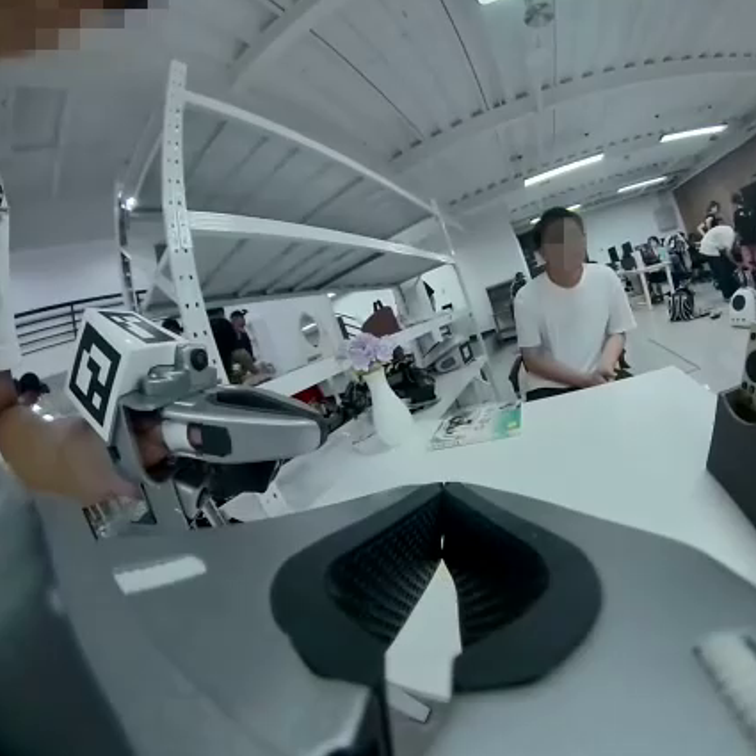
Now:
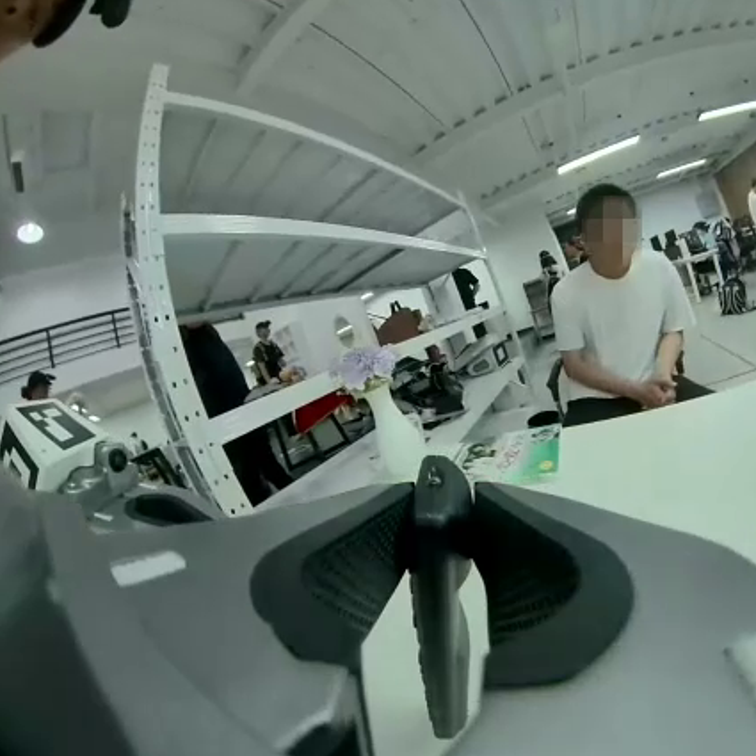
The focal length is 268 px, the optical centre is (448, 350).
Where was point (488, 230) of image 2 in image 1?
[456, 236]
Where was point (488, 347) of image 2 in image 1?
[454, 346]
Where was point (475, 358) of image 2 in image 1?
[443, 356]
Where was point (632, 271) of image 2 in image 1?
[583, 281]
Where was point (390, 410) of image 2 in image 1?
[386, 392]
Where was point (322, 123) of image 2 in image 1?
[306, 124]
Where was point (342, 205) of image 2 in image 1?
[324, 208]
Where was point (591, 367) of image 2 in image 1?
[547, 361]
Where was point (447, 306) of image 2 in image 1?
[417, 307]
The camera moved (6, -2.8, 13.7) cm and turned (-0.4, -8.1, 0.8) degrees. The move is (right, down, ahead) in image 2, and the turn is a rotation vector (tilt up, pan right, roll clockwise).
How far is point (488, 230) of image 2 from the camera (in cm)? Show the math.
Same point in image 1: (456, 236)
Lens distortion: small
Without the rotation = (456, 236) rotated by (0.4, 8.1, -0.8) degrees = (493, 232)
Shift in x = 493 - 488 = 5 px, too small to triangulate
Estimated depth: about 528.1 cm
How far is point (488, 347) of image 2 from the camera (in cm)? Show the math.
Same point in image 1: (454, 346)
Lens distortion: small
Without the rotation = (454, 346) rotated by (0.4, 8.1, -0.8) degrees = (492, 344)
Shift in x = 492 - 488 = 4 px, too small to triangulate
Estimated depth: about 181.3 cm
